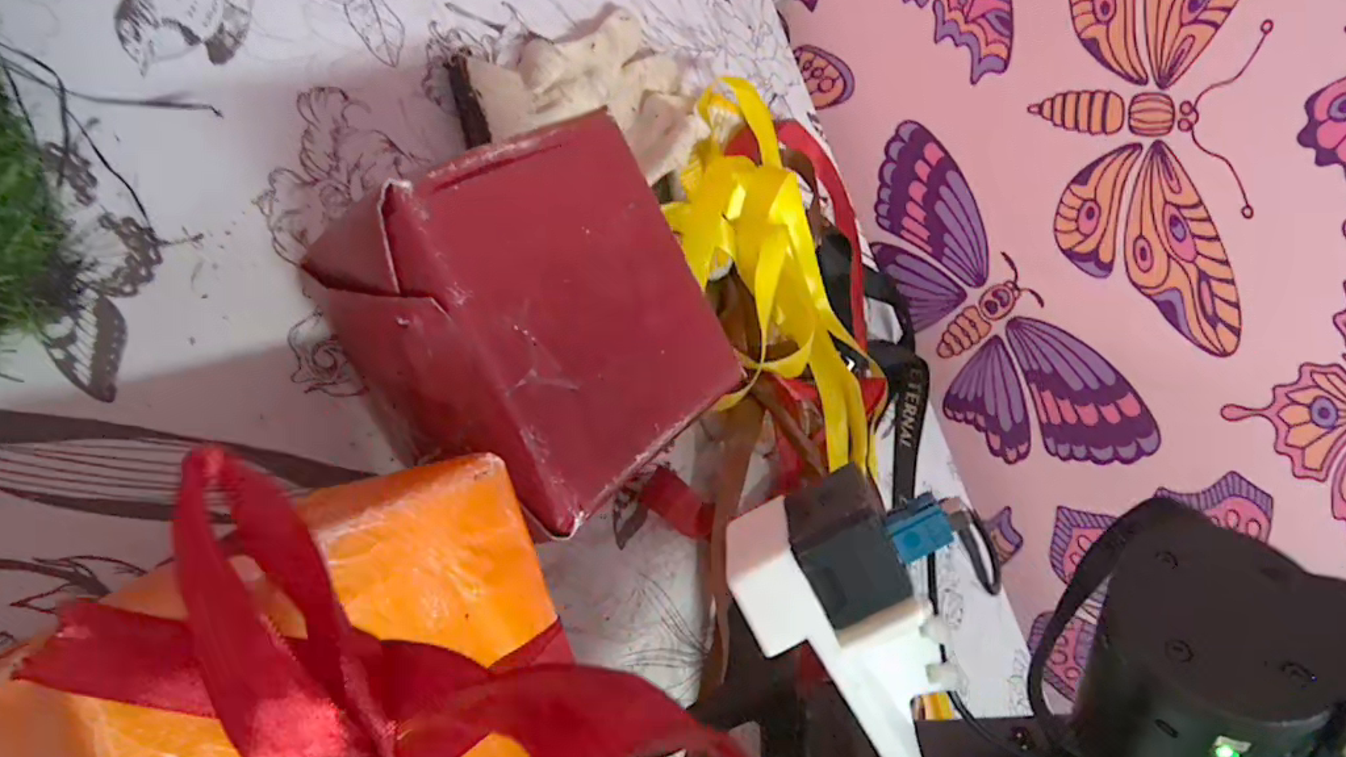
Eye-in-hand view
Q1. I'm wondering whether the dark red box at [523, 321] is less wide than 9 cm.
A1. no

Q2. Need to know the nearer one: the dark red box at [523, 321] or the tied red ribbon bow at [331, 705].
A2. tied red ribbon bow

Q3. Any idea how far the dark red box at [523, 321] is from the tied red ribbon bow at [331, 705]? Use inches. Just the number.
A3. 5.9

